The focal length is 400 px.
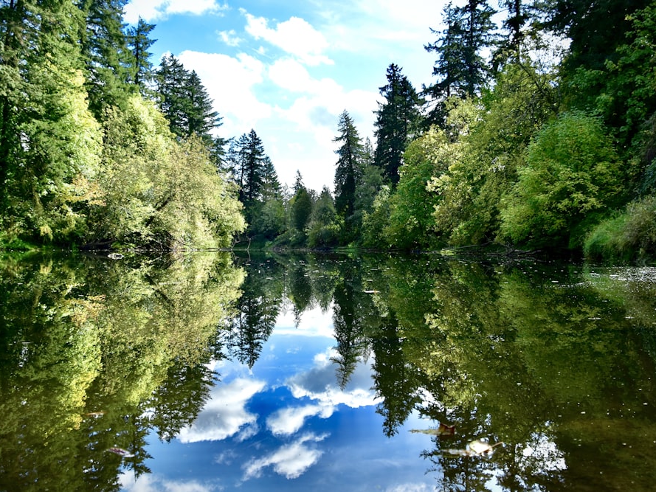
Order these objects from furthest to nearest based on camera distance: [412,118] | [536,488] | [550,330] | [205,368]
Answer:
[412,118] > [550,330] > [205,368] > [536,488]

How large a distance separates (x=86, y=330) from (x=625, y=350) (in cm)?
570

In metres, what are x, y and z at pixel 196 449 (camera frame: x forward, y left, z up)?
(2.33, 0.77, -1.20)

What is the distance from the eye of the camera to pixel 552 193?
13617 millimetres

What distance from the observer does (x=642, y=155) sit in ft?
42.3

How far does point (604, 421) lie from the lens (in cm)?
239

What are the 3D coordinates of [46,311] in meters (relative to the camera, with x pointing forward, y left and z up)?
(5.75, 4.15, -0.97)

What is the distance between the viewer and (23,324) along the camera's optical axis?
4933mm

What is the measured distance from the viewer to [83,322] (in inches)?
204

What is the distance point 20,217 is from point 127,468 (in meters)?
21.7

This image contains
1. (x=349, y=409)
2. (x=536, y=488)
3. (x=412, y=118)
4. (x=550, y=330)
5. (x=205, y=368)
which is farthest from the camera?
(x=412, y=118)

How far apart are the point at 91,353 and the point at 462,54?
111 ft

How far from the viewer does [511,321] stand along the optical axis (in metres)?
5.06

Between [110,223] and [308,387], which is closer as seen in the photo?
[308,387]

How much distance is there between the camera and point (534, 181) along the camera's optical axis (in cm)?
1442

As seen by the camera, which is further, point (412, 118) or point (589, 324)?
point (412, 118)

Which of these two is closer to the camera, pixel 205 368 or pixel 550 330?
pixel 205 368

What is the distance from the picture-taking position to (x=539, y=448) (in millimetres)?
2152

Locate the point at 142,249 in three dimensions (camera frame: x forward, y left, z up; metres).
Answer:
(26.05, 12.25, -0.24)

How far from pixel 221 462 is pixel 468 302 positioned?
17.2 feet

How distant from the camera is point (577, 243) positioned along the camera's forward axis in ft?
47.8

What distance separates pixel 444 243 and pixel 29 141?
79.5 feet

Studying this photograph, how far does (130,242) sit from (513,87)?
23.0 metres
